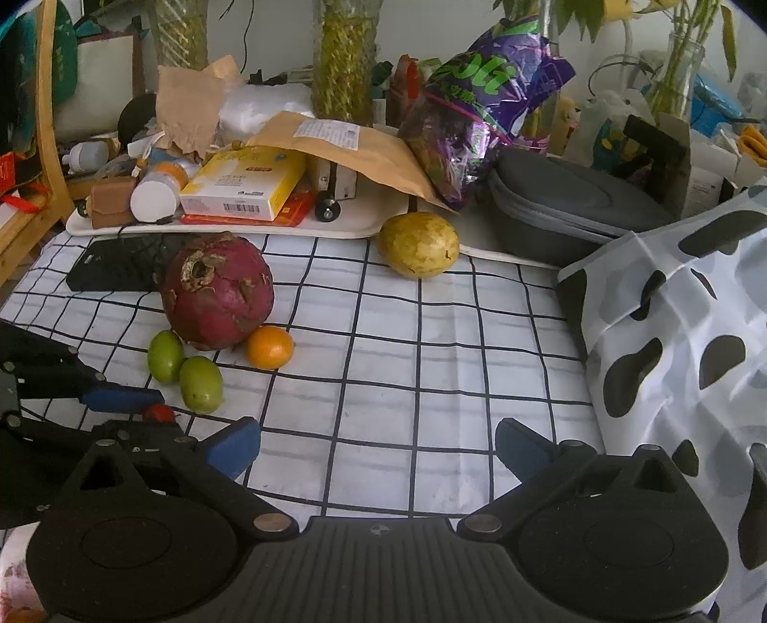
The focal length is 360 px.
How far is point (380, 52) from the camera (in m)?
0.656
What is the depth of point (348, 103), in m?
0.352
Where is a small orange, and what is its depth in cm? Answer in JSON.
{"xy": [270, 344], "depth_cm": 21.7}
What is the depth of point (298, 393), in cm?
22.2
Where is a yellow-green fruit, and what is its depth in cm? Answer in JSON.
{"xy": [416, 243], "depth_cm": 26.0}
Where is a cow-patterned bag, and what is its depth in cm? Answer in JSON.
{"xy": [667, 308], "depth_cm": 19.4}
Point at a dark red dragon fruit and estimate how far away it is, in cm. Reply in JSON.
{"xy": [216, 293], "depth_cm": 19.1}
